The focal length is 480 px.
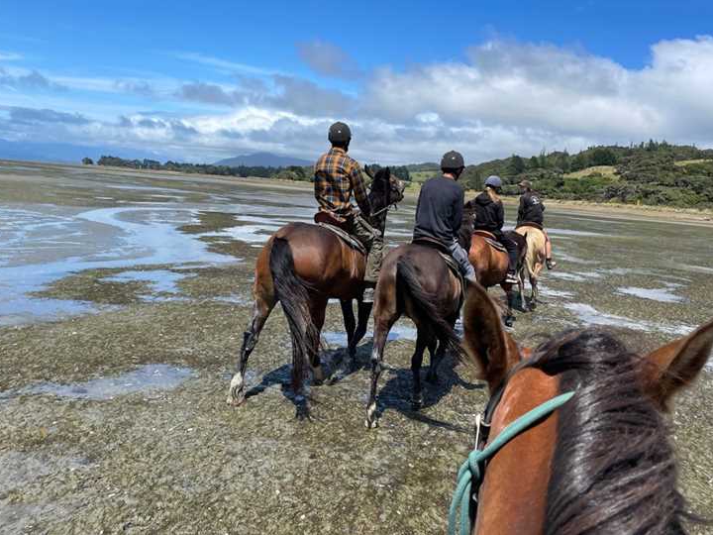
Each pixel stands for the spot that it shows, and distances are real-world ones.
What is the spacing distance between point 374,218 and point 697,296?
1120 cm

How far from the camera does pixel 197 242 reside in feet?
59.6

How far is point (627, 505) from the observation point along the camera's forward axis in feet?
3.26

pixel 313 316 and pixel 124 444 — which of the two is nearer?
pixel 124 444

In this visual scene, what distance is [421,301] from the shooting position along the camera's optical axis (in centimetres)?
580

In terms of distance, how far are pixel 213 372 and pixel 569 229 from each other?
3101cm

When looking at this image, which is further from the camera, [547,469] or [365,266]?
[365,266]

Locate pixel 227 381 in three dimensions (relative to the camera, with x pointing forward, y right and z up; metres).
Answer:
(6.59, -1.75, -1.55)

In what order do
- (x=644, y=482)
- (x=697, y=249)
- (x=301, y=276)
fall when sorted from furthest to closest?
(x=697, y=249), (x=301, y=276), (x=644, y=482)

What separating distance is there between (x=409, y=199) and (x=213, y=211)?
121 ft

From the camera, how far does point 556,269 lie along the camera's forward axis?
648 inches

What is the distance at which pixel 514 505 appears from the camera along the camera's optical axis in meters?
1.25

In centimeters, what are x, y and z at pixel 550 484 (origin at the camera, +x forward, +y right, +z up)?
(117, 48, -54)

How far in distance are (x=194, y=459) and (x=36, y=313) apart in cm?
595

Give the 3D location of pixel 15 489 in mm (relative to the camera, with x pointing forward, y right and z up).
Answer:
(4200, -2903, -1894)

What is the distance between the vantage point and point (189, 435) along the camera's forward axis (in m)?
5.22

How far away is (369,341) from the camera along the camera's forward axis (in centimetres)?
889

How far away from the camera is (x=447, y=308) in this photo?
6387mm

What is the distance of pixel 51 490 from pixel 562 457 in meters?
4.57

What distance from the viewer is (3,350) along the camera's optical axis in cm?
714

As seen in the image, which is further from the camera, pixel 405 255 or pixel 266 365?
pixel 266 365

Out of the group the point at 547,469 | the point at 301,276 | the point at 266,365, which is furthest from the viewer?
the point at 266,365

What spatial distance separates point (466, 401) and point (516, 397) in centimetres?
517
